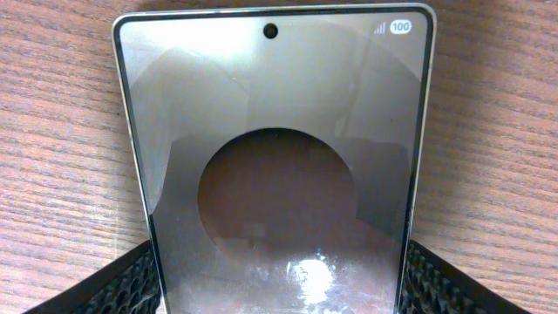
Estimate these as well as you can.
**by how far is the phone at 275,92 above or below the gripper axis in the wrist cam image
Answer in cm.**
5.4 up

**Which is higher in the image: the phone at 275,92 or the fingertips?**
the phone at 275,92

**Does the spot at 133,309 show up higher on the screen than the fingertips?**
no

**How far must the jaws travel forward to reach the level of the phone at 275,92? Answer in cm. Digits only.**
0.6

